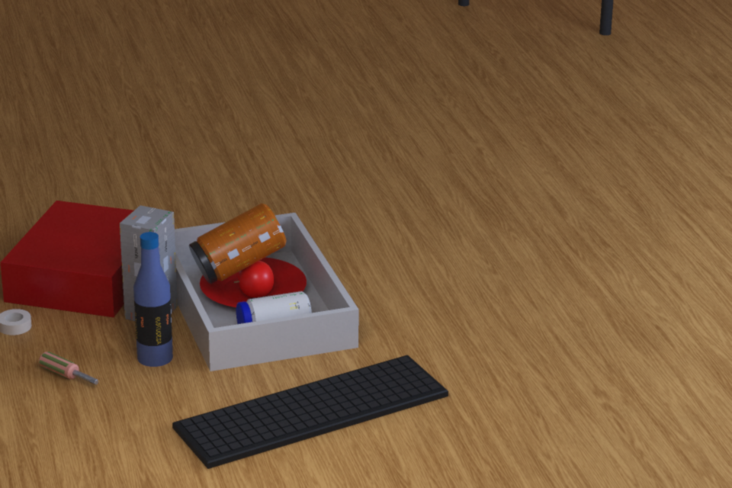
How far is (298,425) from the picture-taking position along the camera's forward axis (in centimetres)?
300.8

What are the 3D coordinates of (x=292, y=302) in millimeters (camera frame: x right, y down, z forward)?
(-126, 100, 3264)

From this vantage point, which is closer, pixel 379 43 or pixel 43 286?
pixel 43 286

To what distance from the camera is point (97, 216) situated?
11.498ft

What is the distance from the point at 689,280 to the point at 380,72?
112.2 centimetres

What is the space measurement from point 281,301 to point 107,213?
0.447 metres

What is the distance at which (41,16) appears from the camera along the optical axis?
4629 mm

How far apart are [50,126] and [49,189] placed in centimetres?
30.4

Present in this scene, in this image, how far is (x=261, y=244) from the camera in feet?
10.894

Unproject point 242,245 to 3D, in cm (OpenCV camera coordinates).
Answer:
(-21.5, 0.3, 331.0)

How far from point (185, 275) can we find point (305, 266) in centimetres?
25.7

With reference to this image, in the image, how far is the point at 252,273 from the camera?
335.3 cm

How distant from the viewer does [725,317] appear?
3.359 meters

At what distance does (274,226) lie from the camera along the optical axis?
332.1 centimetres

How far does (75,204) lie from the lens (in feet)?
11.631

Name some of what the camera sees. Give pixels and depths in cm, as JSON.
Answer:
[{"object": "jar", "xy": [238, 243], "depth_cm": 330.8}, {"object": "keyboard", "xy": [308, 411], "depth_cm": 304.6}]

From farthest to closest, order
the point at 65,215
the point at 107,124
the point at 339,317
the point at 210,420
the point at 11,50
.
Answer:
the point at 11,50 → the point at 107,124 → the point at 65,215 → the point at 339,317 → the point at 210,420

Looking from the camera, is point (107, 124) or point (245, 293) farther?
point (107, 124)
